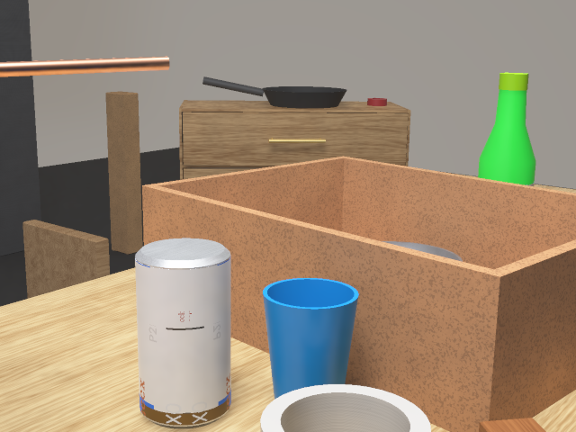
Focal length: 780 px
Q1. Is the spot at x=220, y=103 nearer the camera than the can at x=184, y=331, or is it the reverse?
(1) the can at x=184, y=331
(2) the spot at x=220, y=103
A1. (1) the can at x=184, y=331

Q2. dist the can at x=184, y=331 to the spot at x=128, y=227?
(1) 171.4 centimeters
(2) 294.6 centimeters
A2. (2) 294.6 centimeters

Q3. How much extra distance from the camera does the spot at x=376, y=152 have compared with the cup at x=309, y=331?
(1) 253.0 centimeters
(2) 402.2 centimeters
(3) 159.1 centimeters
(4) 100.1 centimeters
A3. (3) 159.1 centimeters

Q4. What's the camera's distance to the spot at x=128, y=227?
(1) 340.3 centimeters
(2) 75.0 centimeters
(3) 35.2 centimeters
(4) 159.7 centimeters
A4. (1) 340.3 centimeters

